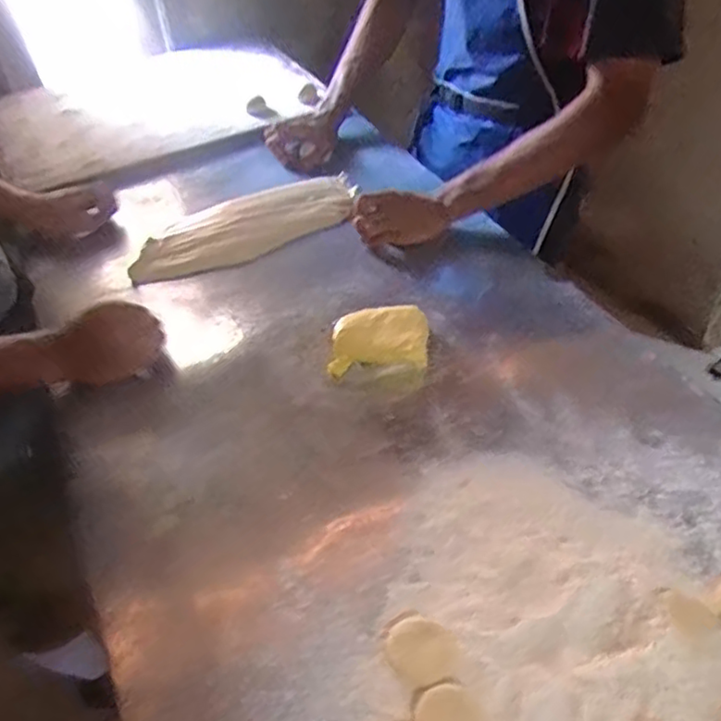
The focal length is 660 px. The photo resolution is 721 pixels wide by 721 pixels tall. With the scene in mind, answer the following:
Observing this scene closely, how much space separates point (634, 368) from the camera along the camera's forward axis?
73.8cm

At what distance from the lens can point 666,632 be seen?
1.579ft

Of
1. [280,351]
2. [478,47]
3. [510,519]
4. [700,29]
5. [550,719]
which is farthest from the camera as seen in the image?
[700,29]

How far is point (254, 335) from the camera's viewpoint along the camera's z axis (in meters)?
0.784

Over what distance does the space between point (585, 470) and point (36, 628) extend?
883 mm

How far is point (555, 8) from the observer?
0.861 metres

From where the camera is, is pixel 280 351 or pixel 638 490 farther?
pixel 280 351

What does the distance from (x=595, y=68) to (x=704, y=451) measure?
46.9 cm

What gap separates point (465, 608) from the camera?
1.744ft

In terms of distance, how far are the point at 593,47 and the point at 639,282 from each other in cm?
128.0

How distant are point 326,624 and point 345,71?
902 millimetres

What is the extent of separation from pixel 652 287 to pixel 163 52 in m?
1.445

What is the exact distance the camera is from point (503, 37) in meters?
0.934

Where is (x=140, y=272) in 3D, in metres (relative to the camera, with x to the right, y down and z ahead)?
(-0.287, -0.114, 0.853)

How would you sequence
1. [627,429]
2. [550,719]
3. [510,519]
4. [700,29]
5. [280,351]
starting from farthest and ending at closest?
[700,29] → [280,351] → [627,429] → [510,519] → [550,719]

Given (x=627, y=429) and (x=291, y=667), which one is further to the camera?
(x=627, y=429)

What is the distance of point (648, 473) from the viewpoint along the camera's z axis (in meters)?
0.632

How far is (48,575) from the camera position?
979mm

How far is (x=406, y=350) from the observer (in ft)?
2.404

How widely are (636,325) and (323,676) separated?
179.4cm

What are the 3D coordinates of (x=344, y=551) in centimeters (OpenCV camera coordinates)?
(-1.4, 17.3, 58.8)

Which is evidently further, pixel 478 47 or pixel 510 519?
pixel 478 47

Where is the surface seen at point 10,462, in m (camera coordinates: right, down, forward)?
(-0.438, 0.128, 0.806)
